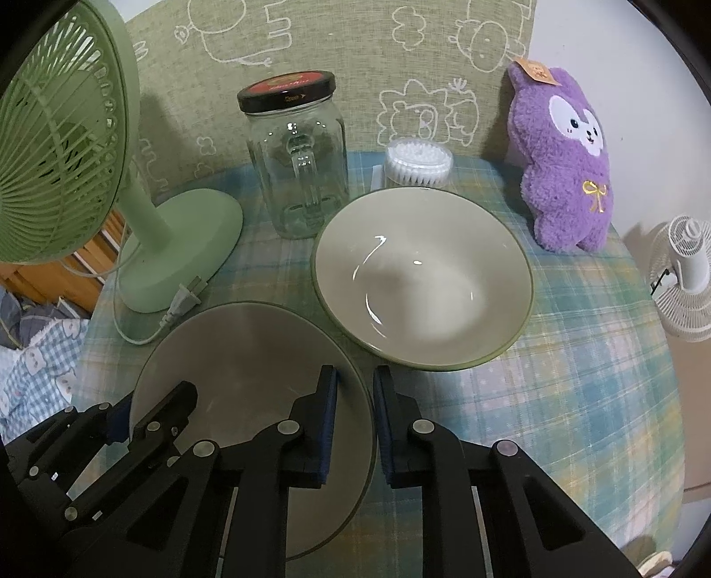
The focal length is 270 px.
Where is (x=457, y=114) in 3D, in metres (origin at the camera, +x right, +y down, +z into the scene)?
(0.123, -0.225, 0.249)

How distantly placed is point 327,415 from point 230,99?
12.89 inches

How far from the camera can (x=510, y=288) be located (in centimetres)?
13.9

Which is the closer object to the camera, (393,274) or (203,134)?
(393,274)

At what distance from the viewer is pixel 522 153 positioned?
8.31 inches

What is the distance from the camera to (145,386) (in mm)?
110

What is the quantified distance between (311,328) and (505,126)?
341 millimetres

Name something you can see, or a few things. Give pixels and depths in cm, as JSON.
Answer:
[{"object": "green desk fan", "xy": [178, 249], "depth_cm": 22.3}, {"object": "purple plush toy", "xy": [565, 165], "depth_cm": 17.5}]

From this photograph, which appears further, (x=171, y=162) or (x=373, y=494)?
(x=171, y=162)

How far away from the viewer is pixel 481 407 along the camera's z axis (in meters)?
0.161

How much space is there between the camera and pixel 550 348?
0.177 m

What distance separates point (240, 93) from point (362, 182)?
0.549 ft

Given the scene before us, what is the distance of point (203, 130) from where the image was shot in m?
0.248

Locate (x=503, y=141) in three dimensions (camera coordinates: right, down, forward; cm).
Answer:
(19.6, -21.3, 27.1)

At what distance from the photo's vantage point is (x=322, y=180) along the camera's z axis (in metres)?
0.182

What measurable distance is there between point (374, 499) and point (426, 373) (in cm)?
9.1

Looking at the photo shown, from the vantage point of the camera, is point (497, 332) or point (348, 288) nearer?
point (497, 332)

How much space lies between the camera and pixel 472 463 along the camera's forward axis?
0.065 meters
